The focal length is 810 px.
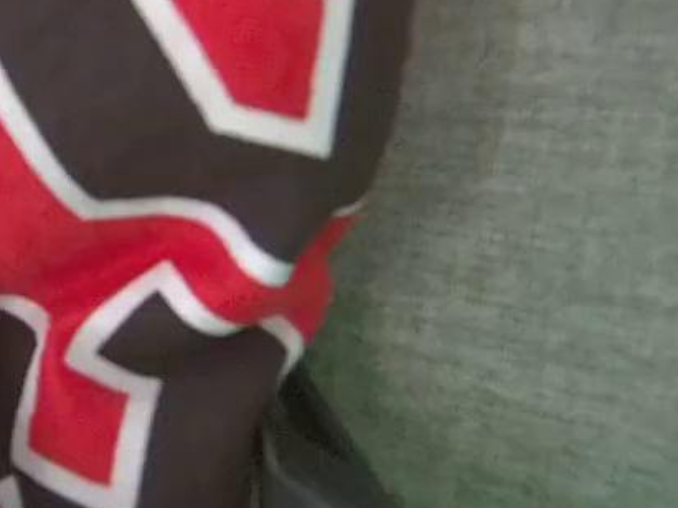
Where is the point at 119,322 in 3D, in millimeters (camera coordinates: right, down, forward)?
(-22, 7, 81)

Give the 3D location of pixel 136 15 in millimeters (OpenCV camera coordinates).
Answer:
(-19, -22, 74)

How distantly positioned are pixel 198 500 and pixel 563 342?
40 mm

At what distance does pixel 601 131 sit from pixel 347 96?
27 millimetres

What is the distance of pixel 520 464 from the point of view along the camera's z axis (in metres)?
0.092

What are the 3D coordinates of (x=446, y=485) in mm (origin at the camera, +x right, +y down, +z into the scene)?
(11, 24, 93)

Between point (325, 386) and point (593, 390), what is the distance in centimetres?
2.6

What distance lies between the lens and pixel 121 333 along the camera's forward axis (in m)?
0.081

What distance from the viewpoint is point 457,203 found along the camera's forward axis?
0.093 m

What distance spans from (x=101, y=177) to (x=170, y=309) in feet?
0.049

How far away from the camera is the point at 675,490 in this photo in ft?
0.295

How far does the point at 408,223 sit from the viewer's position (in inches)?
3.70

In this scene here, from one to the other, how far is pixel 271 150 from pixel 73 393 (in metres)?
0.032

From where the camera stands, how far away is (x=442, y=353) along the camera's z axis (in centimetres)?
9.3

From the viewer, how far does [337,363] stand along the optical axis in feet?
0.315

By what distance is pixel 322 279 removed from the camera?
0.285 feet

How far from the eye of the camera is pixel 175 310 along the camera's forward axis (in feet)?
0.264

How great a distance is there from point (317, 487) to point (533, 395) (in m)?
0.026
